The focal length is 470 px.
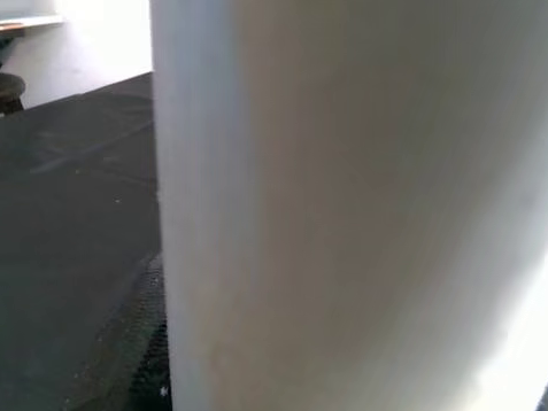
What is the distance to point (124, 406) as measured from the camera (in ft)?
0.20

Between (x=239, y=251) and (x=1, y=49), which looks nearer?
(x=239, y=251)

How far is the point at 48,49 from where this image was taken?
892 millimetres

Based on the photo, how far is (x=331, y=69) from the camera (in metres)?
0.05

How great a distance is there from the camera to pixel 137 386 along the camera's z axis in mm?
63

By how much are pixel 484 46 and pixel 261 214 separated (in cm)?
2.8

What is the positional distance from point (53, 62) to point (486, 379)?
39.78 inches

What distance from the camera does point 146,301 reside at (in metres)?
0.07

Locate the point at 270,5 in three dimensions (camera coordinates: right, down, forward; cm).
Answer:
(0.0, -2.0, 4.5)

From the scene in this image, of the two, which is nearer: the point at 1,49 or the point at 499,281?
the point at 499,281

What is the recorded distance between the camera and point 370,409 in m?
0.06

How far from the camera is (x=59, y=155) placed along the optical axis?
19.26 inches

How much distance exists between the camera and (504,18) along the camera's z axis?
0.04 m

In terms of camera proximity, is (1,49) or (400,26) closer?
(400,26)

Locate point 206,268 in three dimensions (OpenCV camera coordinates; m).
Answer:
(-0.009, 0.008, 0.059)

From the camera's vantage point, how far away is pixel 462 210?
0.169ft

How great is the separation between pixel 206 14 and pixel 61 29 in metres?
0.98

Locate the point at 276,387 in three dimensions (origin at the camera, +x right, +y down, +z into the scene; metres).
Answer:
(0.000, 0.024, 0.062)

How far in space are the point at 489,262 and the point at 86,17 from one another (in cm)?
96.4
